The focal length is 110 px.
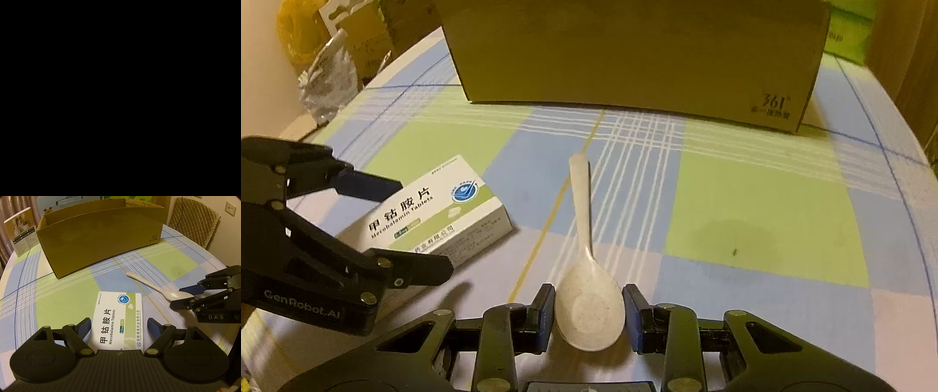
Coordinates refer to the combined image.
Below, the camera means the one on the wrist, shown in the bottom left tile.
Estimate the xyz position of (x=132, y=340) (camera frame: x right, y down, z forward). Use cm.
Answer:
(1.9, 7.2, 15.7)

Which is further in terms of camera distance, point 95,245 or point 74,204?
point 74,204

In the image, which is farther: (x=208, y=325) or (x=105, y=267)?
(x=105, y=267)

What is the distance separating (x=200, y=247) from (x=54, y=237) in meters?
0.520

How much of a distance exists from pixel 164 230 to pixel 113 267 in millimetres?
363

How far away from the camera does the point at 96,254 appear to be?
10.09 inches

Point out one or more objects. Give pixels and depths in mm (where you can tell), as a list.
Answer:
- spoon [150, 284]: 225 mm
- small product carton [22, 238]
- cardboard box [102, 245]: 247 mm
- padded chair [194, 221]: 611 mm

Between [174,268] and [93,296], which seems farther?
[174,268]

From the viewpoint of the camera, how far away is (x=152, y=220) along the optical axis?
0.853 ft

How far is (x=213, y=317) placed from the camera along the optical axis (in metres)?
0.094

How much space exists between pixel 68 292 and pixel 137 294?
14.0 cm

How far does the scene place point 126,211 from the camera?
20.6 cm

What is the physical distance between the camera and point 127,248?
0.967ft

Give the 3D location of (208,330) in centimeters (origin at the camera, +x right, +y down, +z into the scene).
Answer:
(17.4, 7.5, 15.9)

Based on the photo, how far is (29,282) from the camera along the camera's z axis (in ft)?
0.781

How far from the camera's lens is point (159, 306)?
0.199m

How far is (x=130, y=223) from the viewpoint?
23.5 cm

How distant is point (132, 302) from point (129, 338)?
66 mm
